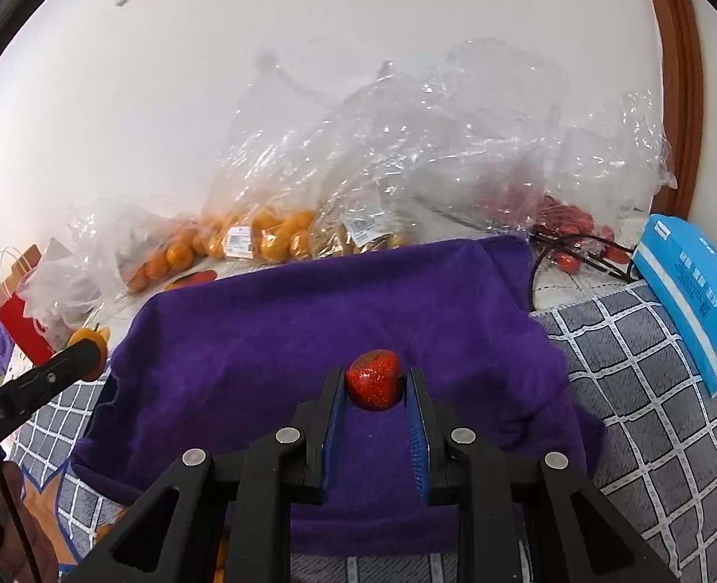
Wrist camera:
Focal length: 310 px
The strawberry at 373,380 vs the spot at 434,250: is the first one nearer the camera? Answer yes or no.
yes
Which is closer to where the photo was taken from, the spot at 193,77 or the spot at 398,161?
spot at 398,161
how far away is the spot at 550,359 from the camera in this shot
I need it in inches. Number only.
5.2
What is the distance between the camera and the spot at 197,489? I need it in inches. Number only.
2.1
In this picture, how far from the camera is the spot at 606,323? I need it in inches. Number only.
7.1
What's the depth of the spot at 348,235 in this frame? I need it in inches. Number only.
11.9
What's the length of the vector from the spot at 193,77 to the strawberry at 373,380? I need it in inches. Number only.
17.7
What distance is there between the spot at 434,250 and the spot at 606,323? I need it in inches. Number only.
6.1
